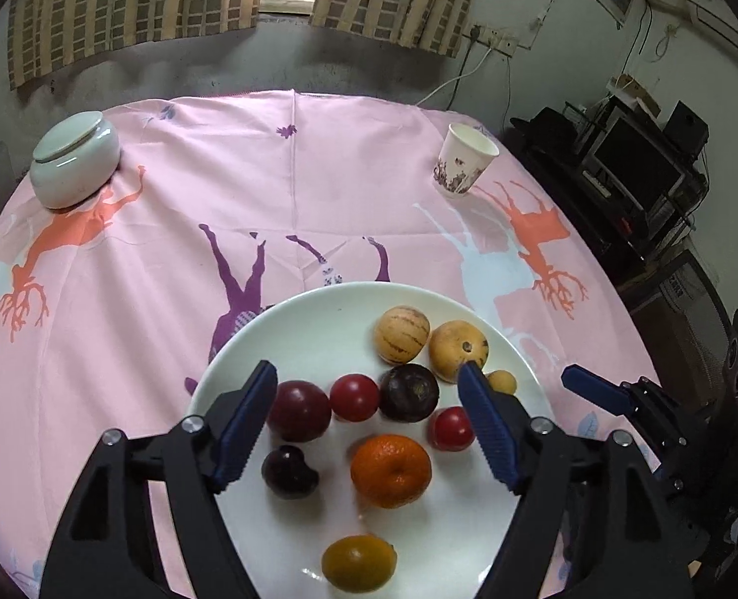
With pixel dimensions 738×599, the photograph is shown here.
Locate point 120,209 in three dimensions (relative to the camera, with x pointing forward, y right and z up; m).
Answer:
(0.234, -0.266, 0.092)

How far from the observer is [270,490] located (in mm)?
153

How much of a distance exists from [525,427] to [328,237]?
0.797 ft

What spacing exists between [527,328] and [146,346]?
0.337 meters

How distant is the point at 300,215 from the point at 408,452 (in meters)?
0.237

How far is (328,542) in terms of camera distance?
0.468 feet

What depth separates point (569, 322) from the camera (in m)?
0.298

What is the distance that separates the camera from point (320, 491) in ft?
0.528

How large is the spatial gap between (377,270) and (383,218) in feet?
0.246

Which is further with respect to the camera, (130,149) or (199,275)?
(130,149)

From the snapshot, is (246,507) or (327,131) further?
(327,131)

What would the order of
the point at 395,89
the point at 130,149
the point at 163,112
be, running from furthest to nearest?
the point at 395,89 > the point at 163,112 > the point at 130,149

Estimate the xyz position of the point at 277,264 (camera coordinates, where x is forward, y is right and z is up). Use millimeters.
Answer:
(247, -76, 29)

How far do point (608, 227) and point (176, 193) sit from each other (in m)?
1.111

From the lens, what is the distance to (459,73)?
845 mm

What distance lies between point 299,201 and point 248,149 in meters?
0.119

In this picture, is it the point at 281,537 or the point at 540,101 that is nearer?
the point at 281,537

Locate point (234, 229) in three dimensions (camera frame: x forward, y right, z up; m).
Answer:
(0.257, -0.124, 0.063)

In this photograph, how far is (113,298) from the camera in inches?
7.35

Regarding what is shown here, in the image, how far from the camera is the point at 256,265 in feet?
0.789

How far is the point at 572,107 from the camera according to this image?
91.2cm

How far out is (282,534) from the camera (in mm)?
138

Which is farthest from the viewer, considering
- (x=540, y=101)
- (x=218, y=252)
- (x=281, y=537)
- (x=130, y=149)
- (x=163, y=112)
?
(x=540, y=101)
